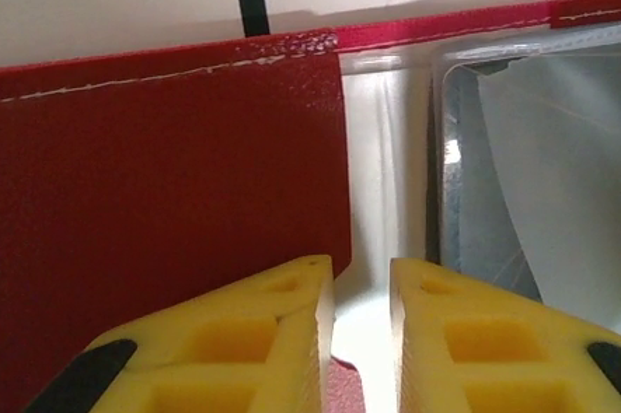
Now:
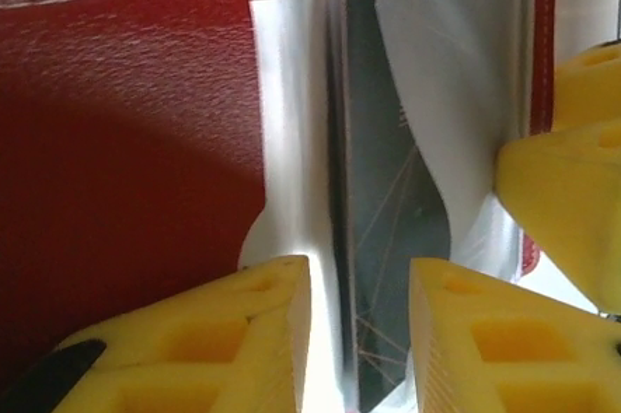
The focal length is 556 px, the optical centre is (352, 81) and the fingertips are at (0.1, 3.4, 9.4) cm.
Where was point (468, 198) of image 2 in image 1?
[604, 295]
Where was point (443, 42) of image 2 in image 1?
[578, 125]
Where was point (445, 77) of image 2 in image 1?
[576, 164]
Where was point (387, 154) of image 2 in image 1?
[496, 244]
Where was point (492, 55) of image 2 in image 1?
out of view
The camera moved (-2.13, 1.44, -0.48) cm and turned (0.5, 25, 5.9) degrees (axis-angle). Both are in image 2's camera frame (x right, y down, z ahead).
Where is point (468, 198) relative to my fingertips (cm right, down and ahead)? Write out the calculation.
Same point in image 1: (604, 295)
Lens distortion: small
Without the rotation = (604, 295) rotated by (-0.5, -25, -5.9) degrees = (365, 267)
Disparity in x = 365 - 468 = -103 px
Pixels from centre = 365 - 352 = 13 px
Depth = (focal length * move right - pixels from centre * move ahead) / disparity = (556 * (-2.13) - 13 * (-0.48)) / (-103) = (-1184.28 - (-6.24)) / (-103) = -1178.04 / (-103) = 11.4 cm
Right of the camera = (x - centre x) * depth / focal length = (468 - 352) * 11.4 / 556 = 2.4 cm
Down from the camera = (y - centre y) * depth / focal length = (198 - 81) * 11.4 / 556 = 2.4 cm
Offset = (right, down, depth) - fingertips = (2.4, 2.4, 11.4) - (0.1, 3.4, 9.4) = (2.3, -1.0, 2.0) cm
Between the fingers? no
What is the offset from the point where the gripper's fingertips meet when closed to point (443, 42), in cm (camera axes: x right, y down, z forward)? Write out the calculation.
Same point in image 1: (578, 125)
Lens distortion: small
Without the rotation = (578, 125) rotated by (-0.5, -25, -5.9) degrees = (328, 117)
Disparity in x = 328 - 443 = -115 px
Pixels from centre = 328 - 352 = -24 px
Depth = (focal length * move right - pixels from centre * move ahead) / disparity = (556 * (-2.13) - (-24) * (-0.48)) / (-115) = (-1184.28 - 11.52) / (-115) = -1195.8 / (-115) = 10.4 cm
Right of the camera = (x - centre x) * depth / focal length = (443 - 352) * 10.4 / 556 = 1.7 cm
Down from the camera = (y - centre y) * depth / focal length = (42 - 81) * 10.4 / 556 = -0.7 cm
Offset = (right, down, depth) - fingertips = (1.7, -0.7, 10.4) - (0.1, 3.4, 9.4) = (1.6, -4.1, 1.0) cm
Between the fingers? no
